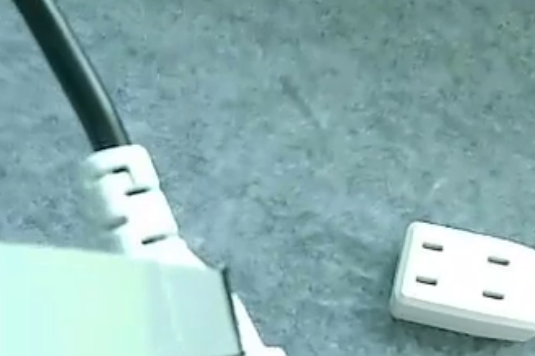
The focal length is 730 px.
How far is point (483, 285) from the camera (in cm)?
24.2
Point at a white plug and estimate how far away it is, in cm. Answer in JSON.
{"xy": [462, 280], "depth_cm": 24.2}
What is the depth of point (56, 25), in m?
0.114
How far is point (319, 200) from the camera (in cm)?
27.5
